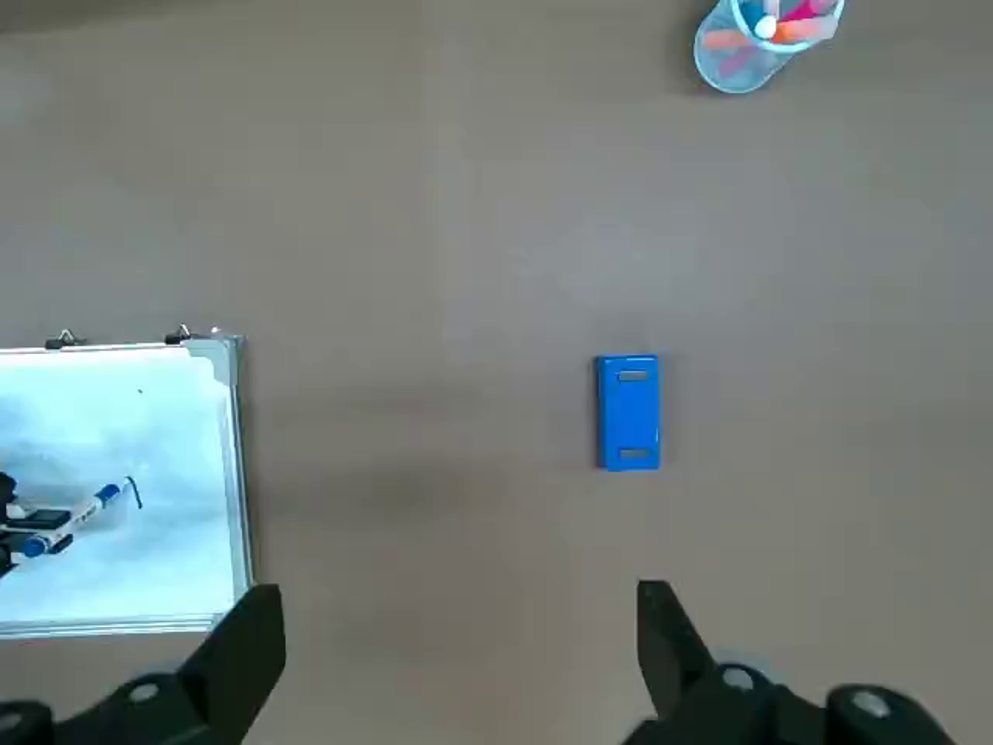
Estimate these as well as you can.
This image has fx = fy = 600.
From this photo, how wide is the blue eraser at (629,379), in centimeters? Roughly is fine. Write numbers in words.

Six centimetres.

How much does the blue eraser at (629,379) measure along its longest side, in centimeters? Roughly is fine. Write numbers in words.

Eleven centimetres.

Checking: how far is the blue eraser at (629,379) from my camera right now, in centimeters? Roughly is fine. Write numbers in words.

Fifty-five centimetres.

